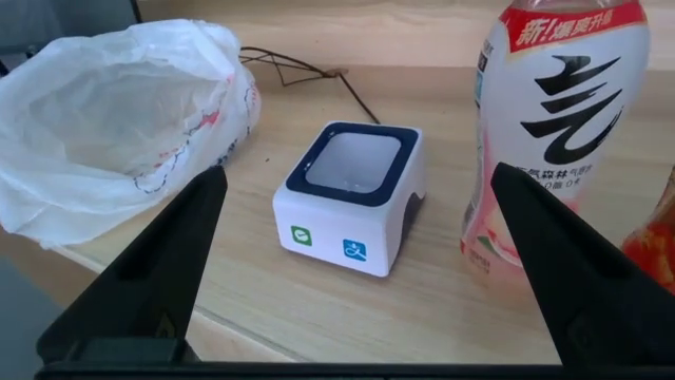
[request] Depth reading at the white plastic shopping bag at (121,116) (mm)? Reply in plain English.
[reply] From where the picture was taken, the white plastic shopping bag at (121,116) is about 521 millimetres away.
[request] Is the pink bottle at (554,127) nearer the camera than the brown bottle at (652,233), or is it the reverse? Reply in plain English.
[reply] For the pink bottle at (554,127) versus the brown bottle at (652,233), closer to the camera is the pink bottle.
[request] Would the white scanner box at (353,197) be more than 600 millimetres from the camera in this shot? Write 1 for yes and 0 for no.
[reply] 0
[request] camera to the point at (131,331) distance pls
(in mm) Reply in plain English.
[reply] The point at (131,331) lies at roughly 64 millimetres from the camera.
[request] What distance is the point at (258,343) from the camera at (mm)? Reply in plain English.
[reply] The z-distance from the camera to the point at (258,343) is 234 millimetres.
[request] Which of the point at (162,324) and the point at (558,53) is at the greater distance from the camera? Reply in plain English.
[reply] Between the point at (558,53) and the point at (162,324), the one that lies farther from the camera is the point at (558,53).
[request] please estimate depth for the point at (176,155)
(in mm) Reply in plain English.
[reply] The point at (176,155) appears at a camera distance of 377 millimetres.
